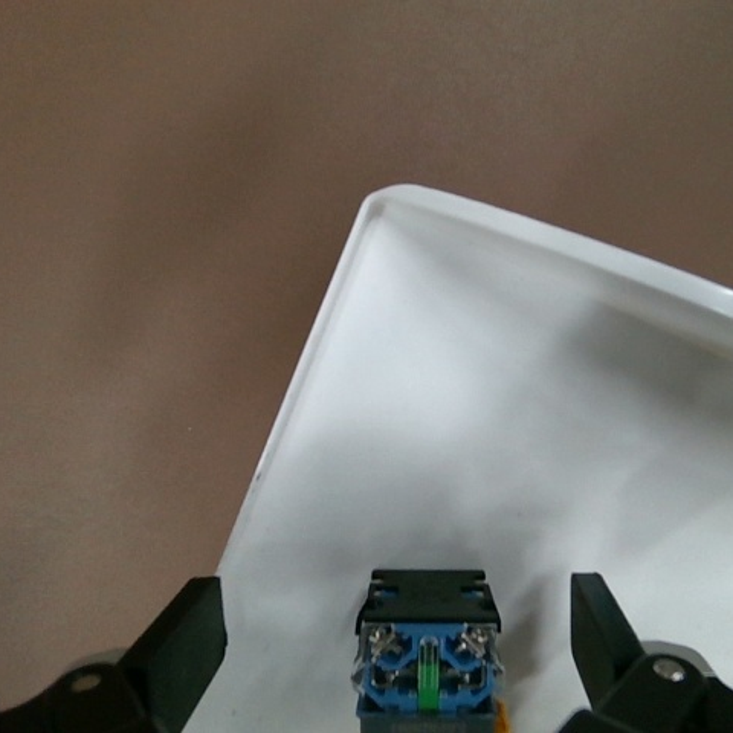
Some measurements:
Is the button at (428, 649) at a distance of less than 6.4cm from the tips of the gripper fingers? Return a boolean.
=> True
